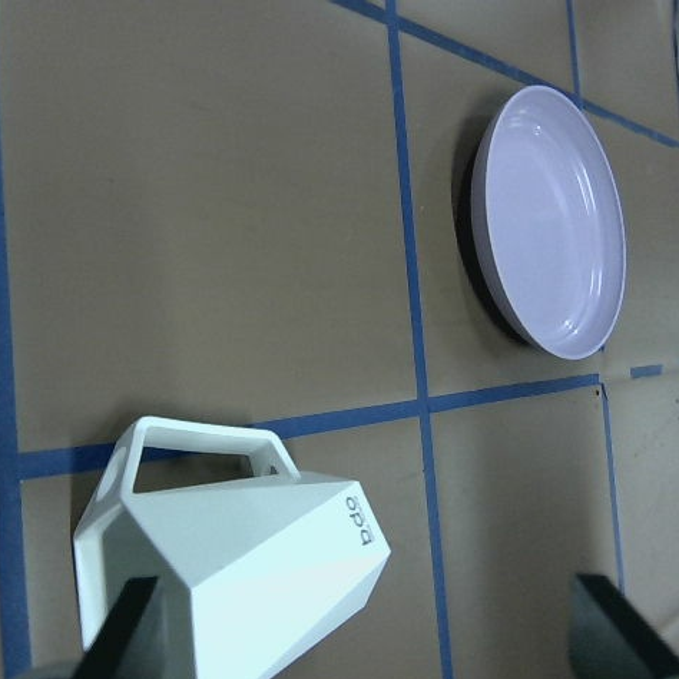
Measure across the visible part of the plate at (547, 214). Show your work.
Real size ≈ 19.3 cm
Opposite edges: (535, 86), (559, 355)
Size in pixels = √((559 − 535)² + (355 − 86)²) = 270 px
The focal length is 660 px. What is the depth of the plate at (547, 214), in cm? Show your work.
Distance = focal length × real size / size in pixels = 660 × 19.3 / 270 = 47.2 cm
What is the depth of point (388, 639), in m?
0.365
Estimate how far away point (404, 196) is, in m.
0.402
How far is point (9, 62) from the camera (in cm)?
25.0
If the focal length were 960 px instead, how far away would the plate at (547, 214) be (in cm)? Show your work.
Distance = focal length × real size / size in pixels = 960 × 19.3 / 270 = 68.6 cm
